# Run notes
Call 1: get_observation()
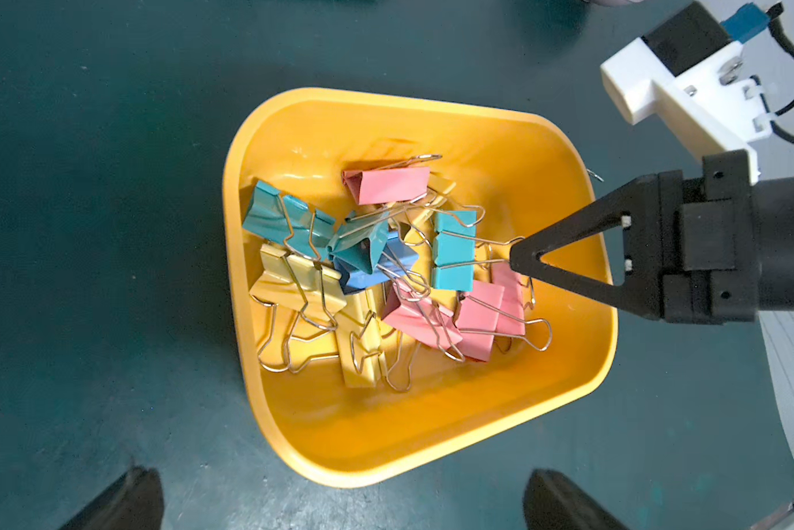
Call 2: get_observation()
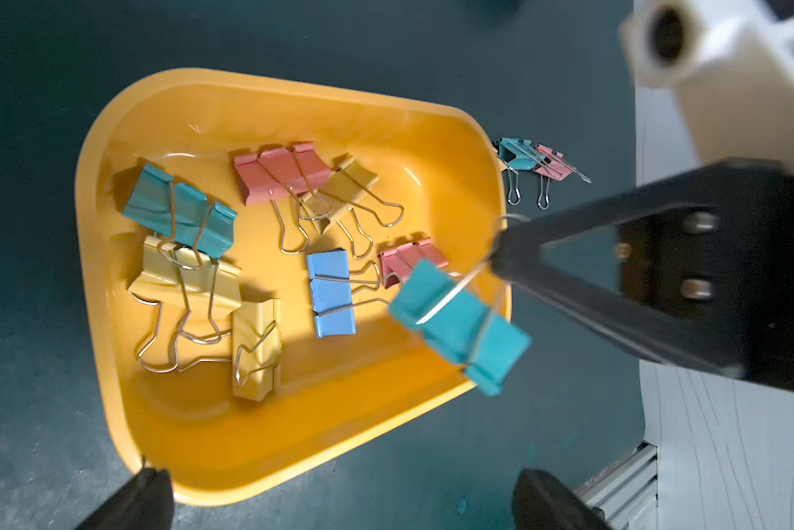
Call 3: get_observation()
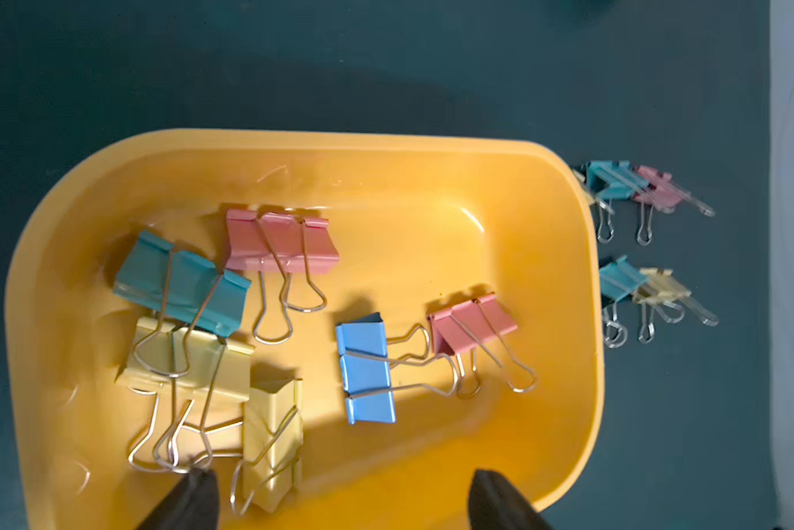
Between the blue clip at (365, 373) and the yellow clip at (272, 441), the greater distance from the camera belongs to the blue clip.
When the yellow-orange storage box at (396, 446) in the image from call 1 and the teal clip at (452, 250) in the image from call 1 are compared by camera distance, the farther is the teal clip.
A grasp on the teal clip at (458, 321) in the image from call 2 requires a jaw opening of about 0.02m.
